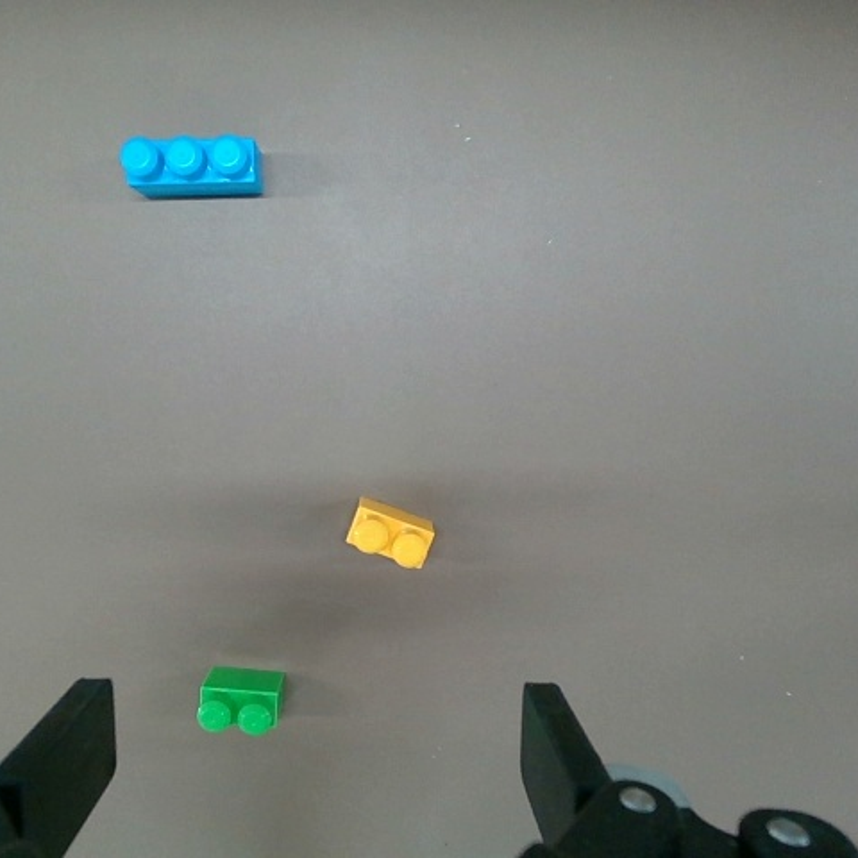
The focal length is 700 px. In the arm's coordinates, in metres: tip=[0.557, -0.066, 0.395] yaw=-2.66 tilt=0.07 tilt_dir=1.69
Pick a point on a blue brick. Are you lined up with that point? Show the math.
Blue brick: at (183, 165)
Spot straight below the gripper: (364, 437)
Offset right in the image ≈ -0.123 m
Offset up in the image ≈ 0.202 m
Image right, in the arm's axes = (cos(yaw), sin(yaw)) = (cos(-2.66), sin(-2.66)) = (-0.886, -0.463)
Image up, in the arm's axes = (-sin(yaw), cos(yaw)) = (0.463, -0.886)
Move = offset right * image right + offset up * image up = -0.123 * (-0.886, -0.463) + 0.202 * (0.463, -0.886) = (0.203, -0.122) m
Target = tip + move = (0.557, -0.066) + (0.203, -0.122) = (0.760, -0.188) m
Length of the move = sqrt(0.203^2 + (-0.122)^2) = 0.237 m
Lined up (within 0.02 m)? 0.237 >= 0.02, so no
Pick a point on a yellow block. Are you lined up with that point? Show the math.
Yellow block: at (388, 531)
Spot straight below the gripper: (364, 437)
Offset right in the image ≈ 0.018 m
Offset up in the image ≈ -0.066 m
Image right, in the arm's axes = (cos(yaw), sin(yaw)) = (cos(-2.66), sin(-2.66)) = (-0.886, -0.463)
Image up, in the arm's axes = (-sin(yaw), cos(yaw)) = (0.463, -0.886)
Move = offset right * image right + offset up * image up = 0.018 * (-0.886, -0.463) + (-0.066) * (0.463, -0.886) = (-0.047, 0.050) m
Target = tip + move = (0.557, -0.066) + (-0.047, 0.050) = (0.510, -0.016) m
Length of the move = sqrt((-0.047)^2 + 0.050^2) = 0.069 m
Lined up (within 0.02 m)? 0.069 >= 0.02, so no
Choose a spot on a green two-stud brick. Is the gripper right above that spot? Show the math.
Green two-stud brick: at (242, 696)
Spot straight below the gripper: (364, 437)
Offset right in the image ≈ -0.100 m
Offset up in the image ≈ -0.199 m
Image right, in the arm's axes = (cos(yaw), sin(yaw)) = (cos(-2.66), sin(-2.66)) = (-0.886, -0.463)
Image up, in the arm's axes = (-sin(yaw), cos(yaw)) = (0.463, -0.886)
Move = offset right * image right + offset up * image up = -0.100 * (-0.886, -0.463) + (-0.199) * (0.463, -0.886) = (-0.004, 0.223) m
Target = tip + move = (0.557, -0.066) + (-0.004, 0.223) = (0.553, 0.157) m
Length of the move = sqrt((-0.004)^2 + 0.223^2) = 0.223 m
Lined up (within 0.02 m)? 0.223 >= 0.02, so no
